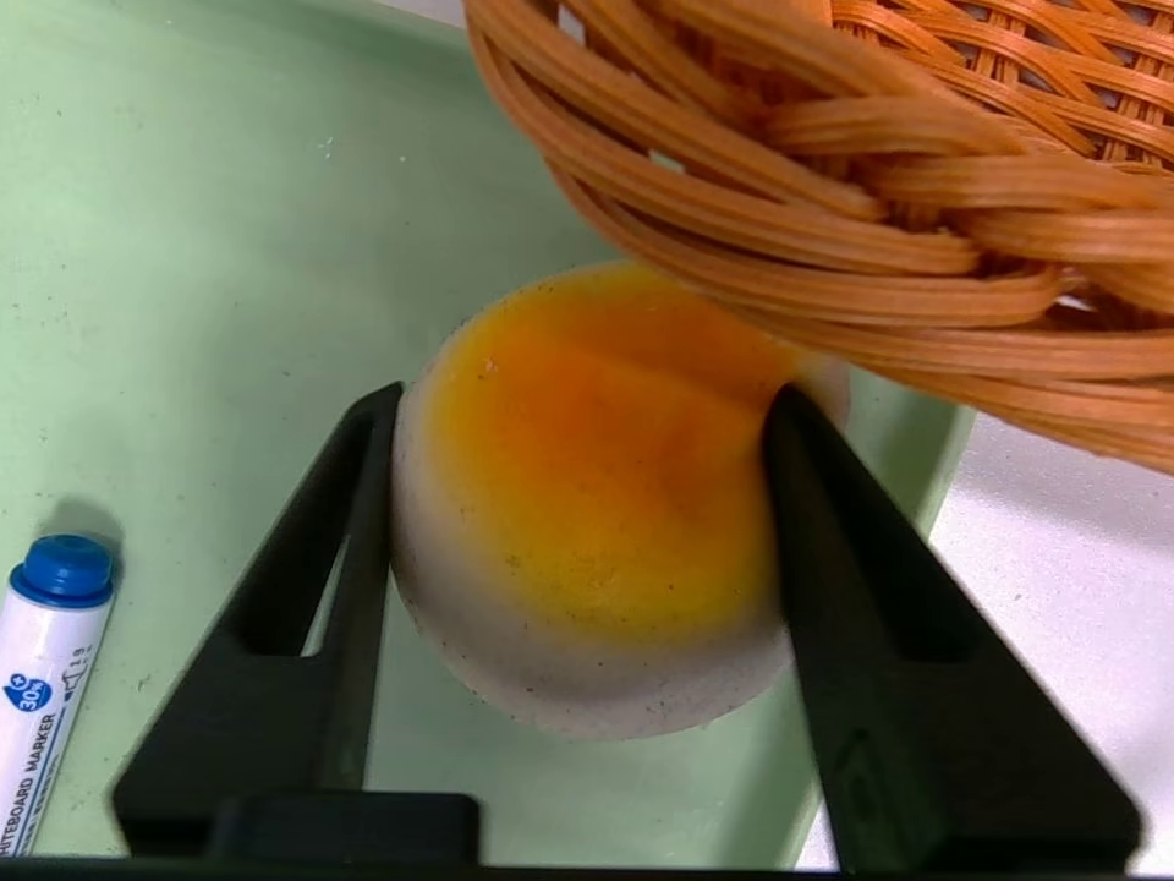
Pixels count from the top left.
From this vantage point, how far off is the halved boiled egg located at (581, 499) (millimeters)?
108
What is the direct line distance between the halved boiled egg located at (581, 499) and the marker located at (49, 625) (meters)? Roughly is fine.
0.09
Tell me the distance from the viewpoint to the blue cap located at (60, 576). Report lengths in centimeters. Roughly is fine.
13
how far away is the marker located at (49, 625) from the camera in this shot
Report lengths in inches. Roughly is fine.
5
